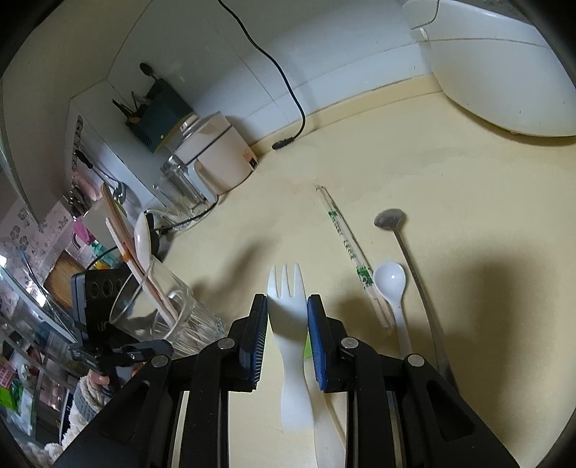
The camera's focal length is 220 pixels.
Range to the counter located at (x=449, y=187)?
16.9 cm
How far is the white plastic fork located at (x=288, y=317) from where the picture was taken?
11.8 cm
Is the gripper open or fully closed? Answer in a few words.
Slightly open
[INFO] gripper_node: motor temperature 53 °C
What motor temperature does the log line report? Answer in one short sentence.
The motor temperature is 53 °C.
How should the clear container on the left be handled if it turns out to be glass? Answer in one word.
Gently
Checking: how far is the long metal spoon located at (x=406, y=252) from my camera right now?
16.0 cm
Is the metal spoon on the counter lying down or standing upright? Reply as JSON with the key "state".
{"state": "lying down"}
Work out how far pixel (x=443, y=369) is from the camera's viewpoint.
8.8 cm
